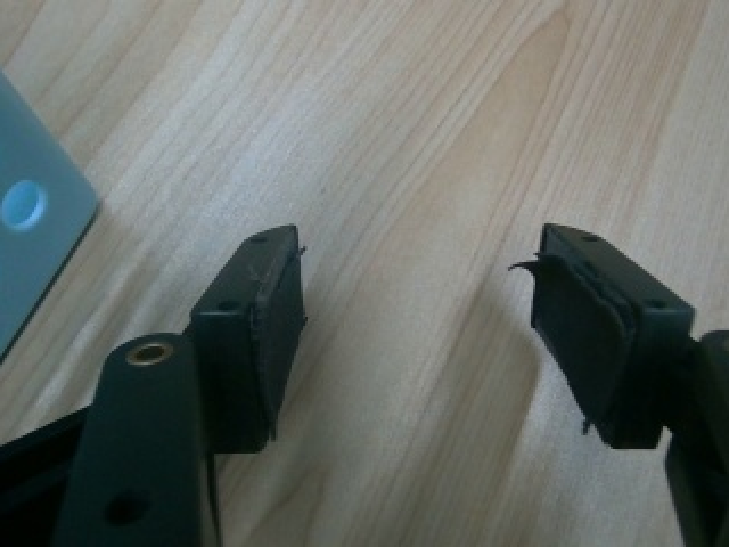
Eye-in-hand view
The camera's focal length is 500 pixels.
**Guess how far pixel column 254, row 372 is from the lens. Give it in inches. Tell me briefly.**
Relative to the camera, pixel column 254, row 372 sits at a depth of 2.9 in.

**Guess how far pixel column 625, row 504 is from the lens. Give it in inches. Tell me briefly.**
Relative to the camera, pixel column 625, row 504 sits at a depth of 3.9 in.

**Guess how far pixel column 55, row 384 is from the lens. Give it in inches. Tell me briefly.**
Relative to the camera, pixel column 55, row 384 sits at a depth of 4.0 in.

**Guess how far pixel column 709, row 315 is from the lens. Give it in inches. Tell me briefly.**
Relative to the camera, pixel column 709, row 315 sits at a depth of 4.4 in.

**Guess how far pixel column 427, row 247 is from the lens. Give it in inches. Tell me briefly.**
Relative to the camera, pixel column 427, row 247 sits at a depth of 4.6 in.

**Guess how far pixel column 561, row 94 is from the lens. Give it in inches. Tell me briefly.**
Relative to the camera, pixel column 561, row 94 sits at a depth of 5.3 in.

